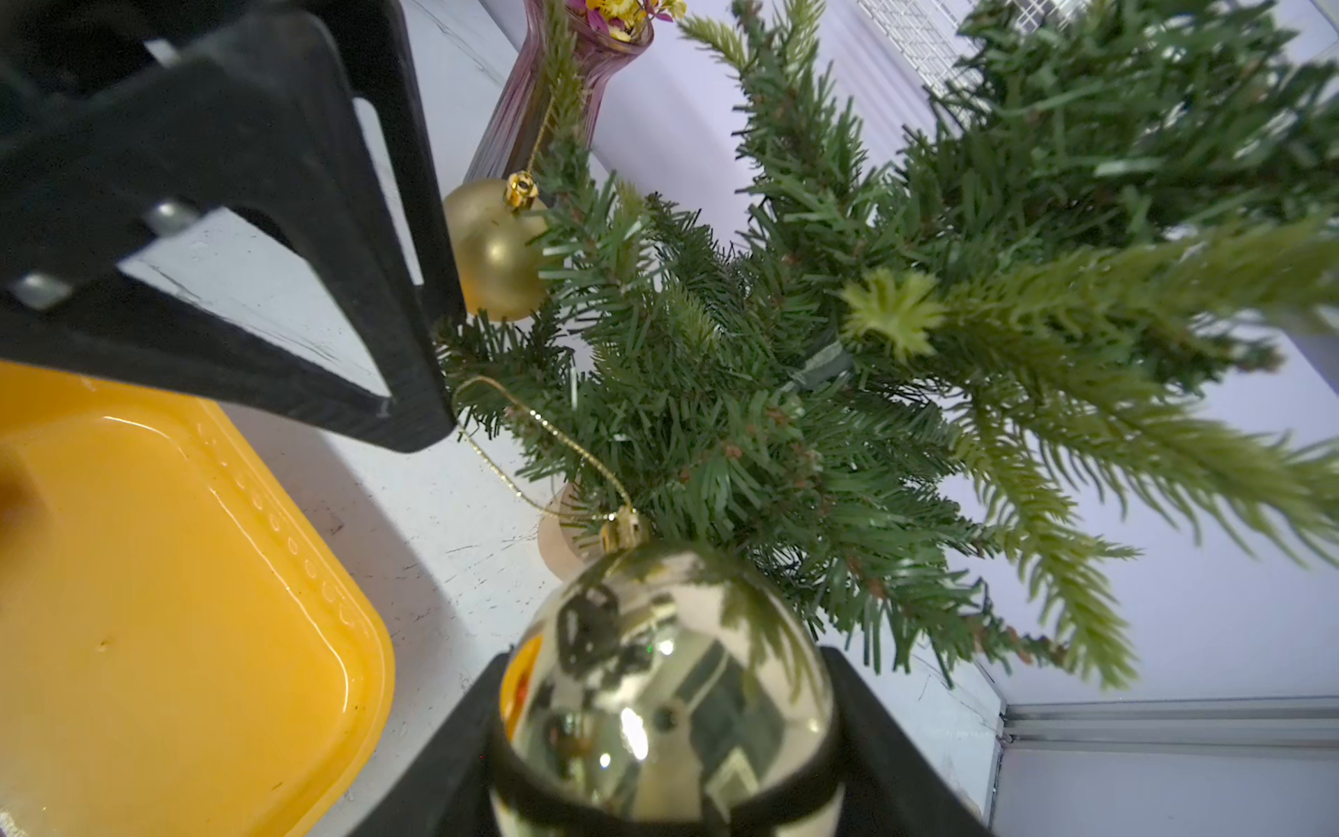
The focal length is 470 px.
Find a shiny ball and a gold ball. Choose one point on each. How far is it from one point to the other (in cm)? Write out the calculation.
Shiny ball: at (667, 707), depth ≈ 6.4 cm
Gold ball: at (499, 259), depth ≈ 18.9 cm
Difference in the image plane ≈ 11.5 cm
Depth difference = 18.9 − 6.4 = 12.5 cm
Straight-line distance = √(difference in the image plane² + depth difference²) = √(11.5² + 12.5²) = 17.0 cm
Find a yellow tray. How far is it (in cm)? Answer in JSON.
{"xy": [197, 667], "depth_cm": 23.6}
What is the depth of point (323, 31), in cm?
6.0
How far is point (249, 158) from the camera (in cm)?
5.9
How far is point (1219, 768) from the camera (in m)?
0.433
